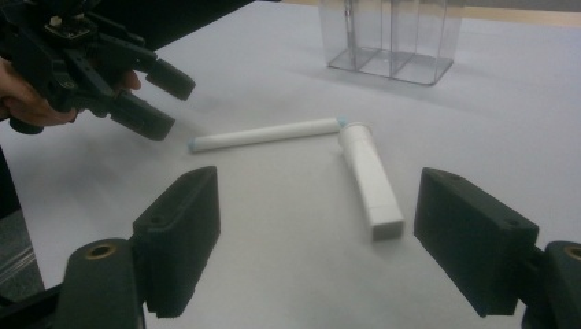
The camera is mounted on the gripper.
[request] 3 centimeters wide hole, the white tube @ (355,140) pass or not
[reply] yes
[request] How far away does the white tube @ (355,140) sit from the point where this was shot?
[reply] approx. 21.6 centimeters
